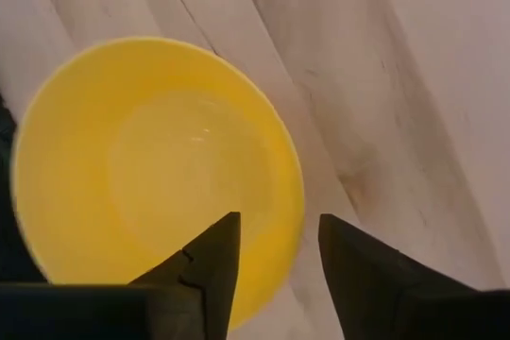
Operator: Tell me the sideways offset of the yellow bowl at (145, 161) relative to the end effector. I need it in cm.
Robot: I'd say 6.2 cm left.
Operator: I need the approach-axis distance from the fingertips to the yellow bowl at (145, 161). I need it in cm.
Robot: Around 3.7 cm forward.
